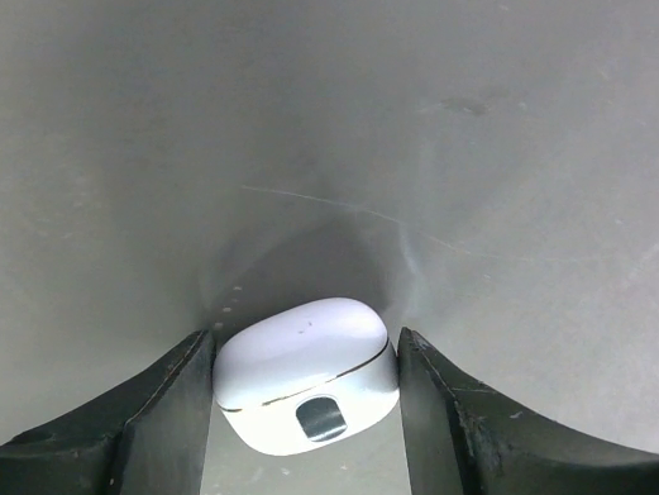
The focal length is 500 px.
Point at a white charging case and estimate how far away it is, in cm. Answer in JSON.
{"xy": [305, 377], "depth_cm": 13.4}
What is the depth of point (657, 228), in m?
0.167
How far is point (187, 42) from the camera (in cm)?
11.1
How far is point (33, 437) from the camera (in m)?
0.074
